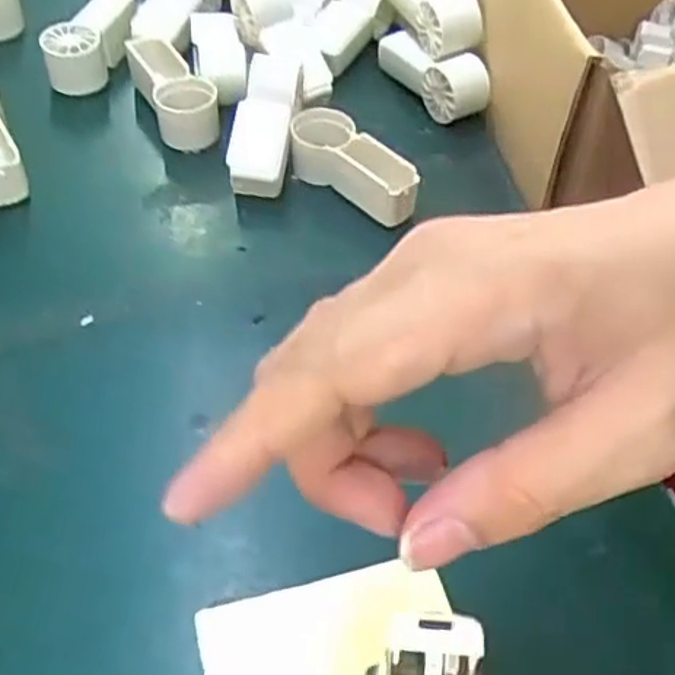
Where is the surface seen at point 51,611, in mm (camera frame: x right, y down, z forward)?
(-122, 117, 352)

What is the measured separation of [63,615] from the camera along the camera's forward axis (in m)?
0.351

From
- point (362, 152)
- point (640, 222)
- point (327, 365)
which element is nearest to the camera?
point (327, 365)

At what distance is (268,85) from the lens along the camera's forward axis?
538mm

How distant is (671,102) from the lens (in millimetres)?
445

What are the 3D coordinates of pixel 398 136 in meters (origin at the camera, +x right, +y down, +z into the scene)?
(0.041, -0.134, 0.563)

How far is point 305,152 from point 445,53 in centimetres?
12.5

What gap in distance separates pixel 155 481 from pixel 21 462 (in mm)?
66

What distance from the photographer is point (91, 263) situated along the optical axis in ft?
1.615

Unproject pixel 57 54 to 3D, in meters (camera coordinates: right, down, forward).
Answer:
(-0.189, -0.190, 0.581)

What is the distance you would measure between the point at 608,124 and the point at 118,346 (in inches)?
11.48

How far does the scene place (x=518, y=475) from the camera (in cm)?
18.5

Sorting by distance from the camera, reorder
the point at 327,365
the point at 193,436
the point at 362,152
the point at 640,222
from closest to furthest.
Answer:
the point at 327,365
the point at 640,222
the point at 193,436
the point at 362,152

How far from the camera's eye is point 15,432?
416 mm

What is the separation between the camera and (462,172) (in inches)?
21.78

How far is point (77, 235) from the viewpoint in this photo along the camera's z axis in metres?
0.507

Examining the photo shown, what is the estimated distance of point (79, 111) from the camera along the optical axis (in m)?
0.588

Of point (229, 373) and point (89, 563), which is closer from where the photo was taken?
point (89, 563)

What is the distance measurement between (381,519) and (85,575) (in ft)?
0.678

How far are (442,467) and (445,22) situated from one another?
412mm

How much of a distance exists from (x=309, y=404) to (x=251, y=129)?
381 millimetres

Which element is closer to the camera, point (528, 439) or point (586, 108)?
point (528, 439)

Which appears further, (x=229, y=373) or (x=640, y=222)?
(x=229, y=373)
